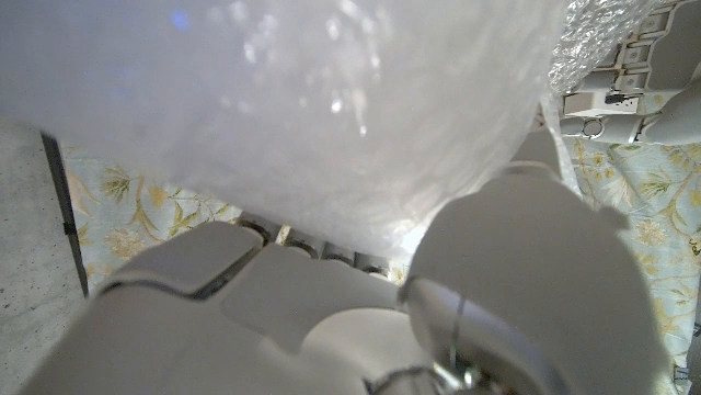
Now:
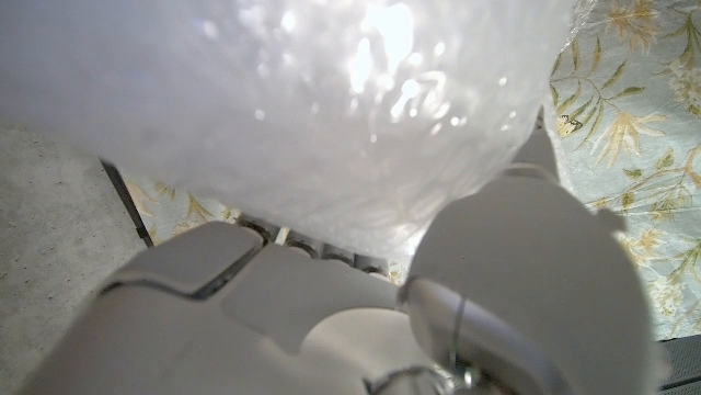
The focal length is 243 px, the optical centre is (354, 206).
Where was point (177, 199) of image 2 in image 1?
[123, 204]
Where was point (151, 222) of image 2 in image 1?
[84, 221]
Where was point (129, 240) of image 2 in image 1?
[48, 231]
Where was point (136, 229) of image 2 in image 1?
[63, 223]
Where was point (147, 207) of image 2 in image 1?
[84, 204]
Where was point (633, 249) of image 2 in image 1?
hidden
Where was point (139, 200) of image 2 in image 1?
[77, 195]
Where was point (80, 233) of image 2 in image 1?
out of view
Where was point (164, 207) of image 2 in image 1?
[105, 209]
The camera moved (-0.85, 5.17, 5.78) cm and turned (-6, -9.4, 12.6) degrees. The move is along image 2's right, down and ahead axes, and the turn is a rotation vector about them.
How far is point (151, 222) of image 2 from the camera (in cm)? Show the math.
In image 1: (84, 221)
Lens distortion: small
With the camera's turn undone = (84, 221) rotated by (6, 9.4, -12.6) degrees = (167, 241)
Disparity in y = 241 − 222 = 19 px
Pixels from centre = 241 − 206 = 35 px
Depth = (focal length × move down − pixels from centre × move ahead) ÷ disparity = (243 × 5.17 − 35 × 5.78) ÷ 19 = (1256.31 − 202.3) ÷ 19 = 1054.01 ÷ 19 = 55.5 cm
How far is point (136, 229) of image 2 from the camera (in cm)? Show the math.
In image 1: (63, 223)
Lens distortion: small
With the camera's turn undone = (63, 223) rotated by (6, 9.4, -12.6) degrees = (153, 246)
Disparity in x = 153 − 136 = 17 px
Pixels from centre = 153 − 354 = -201 px
Depth = (focal length × move right − pixels from centre × move ahead) ÷ disparity = (243 × (-0.85) − (-201) × 5.78) ÷ 17 = (-206.55 − (-1161.78)) ÷ 17 = 955.23 ÷ 17 = 56.2 cm
